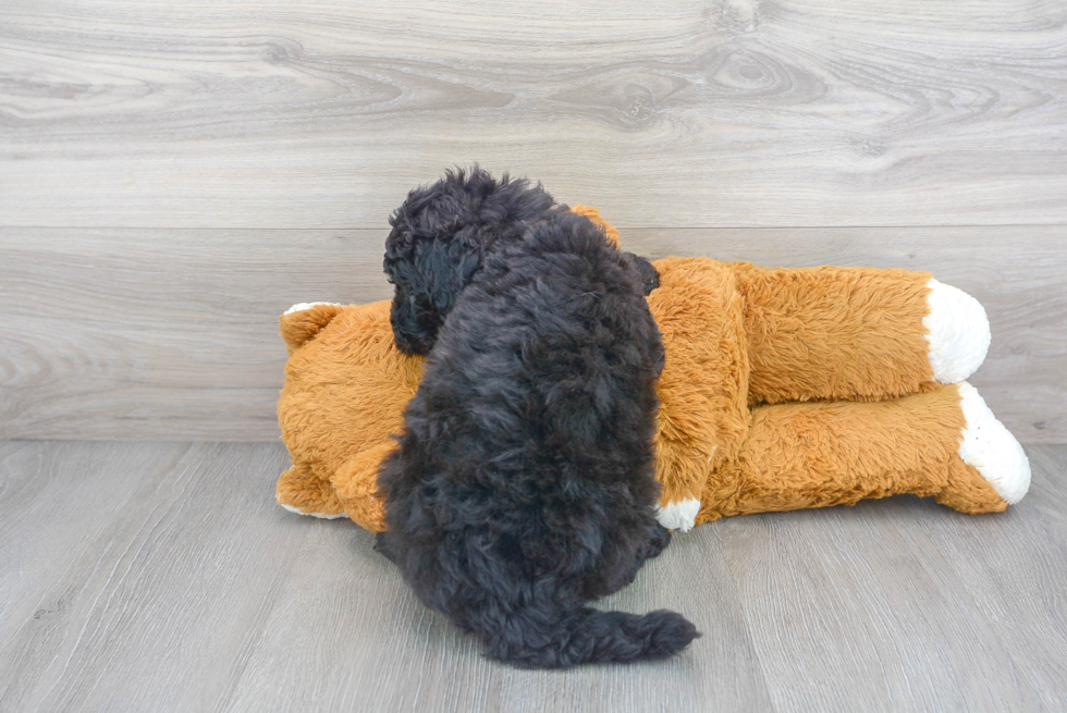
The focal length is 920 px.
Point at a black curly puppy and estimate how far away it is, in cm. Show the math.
Location: (531, 443)
Edges: (525, 185), (541, 665)
Size in pixels = sqrt((541 - 525)^2 + (665 - 185)^2) = 480 px
Actual size ≈ 30.2 cm
Distance = focal length * actual size / size in pixels = 920 * 30.2 / 480 = 57.9 cm
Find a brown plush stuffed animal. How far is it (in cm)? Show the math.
Location: (718, 386)
Edges: (282, 403), (973, 392)
Size in pixels = sqrt((973 - 282)^2 + (403 - 392)^2) = 691 px
Actual size ≈ 54.6 cm
Distance = focal length * actual size / size in pixels = 920 * 54.6 / 691 = 72.7 cm
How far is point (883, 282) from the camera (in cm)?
73.1
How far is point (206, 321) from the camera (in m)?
0.87
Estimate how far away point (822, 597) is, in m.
0.65
